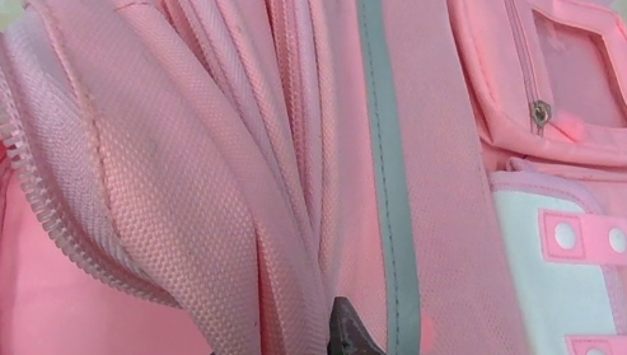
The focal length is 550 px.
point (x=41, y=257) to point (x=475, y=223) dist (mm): 235
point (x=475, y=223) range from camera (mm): 231
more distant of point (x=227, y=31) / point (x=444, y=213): point (x=444, y=213)
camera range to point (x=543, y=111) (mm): 288
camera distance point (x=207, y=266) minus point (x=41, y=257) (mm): -216
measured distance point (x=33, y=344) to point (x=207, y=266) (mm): 254
